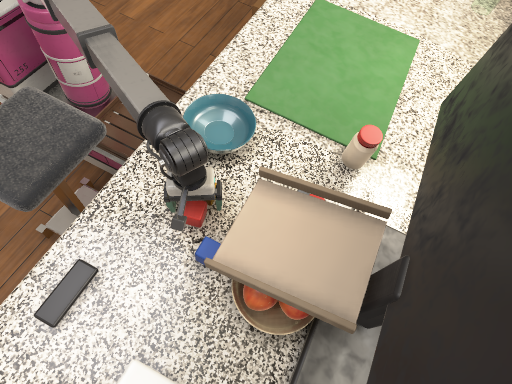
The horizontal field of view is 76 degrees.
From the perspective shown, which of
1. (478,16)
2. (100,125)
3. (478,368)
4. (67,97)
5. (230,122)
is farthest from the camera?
(67,97)

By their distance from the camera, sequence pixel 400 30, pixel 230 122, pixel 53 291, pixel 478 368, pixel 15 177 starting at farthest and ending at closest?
pixel 400 30
pixel 15 177
pixel 230 122
pixel 53 291
pixel 478 368

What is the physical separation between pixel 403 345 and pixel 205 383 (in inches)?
15.21

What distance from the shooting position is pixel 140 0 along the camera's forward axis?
2570mm

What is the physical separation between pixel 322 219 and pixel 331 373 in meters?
0.29

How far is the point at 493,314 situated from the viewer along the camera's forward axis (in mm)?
299

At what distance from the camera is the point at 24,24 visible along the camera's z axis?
1.45m

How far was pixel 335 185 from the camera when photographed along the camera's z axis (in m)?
0.87

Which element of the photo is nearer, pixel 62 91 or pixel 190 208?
pixel 190 208

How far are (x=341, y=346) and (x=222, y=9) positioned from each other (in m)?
2.71

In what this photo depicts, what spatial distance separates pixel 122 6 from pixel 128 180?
2315mm

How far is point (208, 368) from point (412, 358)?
39.8 cm

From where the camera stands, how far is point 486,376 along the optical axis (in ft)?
0.90

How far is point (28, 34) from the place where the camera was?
1.48 m

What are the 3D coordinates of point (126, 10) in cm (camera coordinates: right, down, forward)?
(-98.4, -137.9, 249.3)

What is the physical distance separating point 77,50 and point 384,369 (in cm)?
159.8

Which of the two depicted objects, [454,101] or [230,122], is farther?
[230,122]

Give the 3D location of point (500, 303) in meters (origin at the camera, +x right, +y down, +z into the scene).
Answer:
(0.222, 0.101, 0.297)

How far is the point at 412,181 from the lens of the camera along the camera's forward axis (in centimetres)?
91.2

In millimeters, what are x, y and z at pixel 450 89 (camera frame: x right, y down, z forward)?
(663, -349, 1118)

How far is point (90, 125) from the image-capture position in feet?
3.72

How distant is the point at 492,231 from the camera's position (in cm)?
35.7

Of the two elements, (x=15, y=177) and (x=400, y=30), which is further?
(x=400, y=30)
